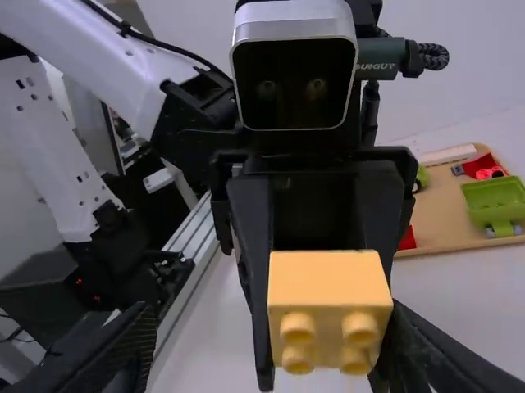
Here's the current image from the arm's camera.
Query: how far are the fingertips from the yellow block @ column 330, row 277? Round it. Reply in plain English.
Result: 2 cm from the fingertips.
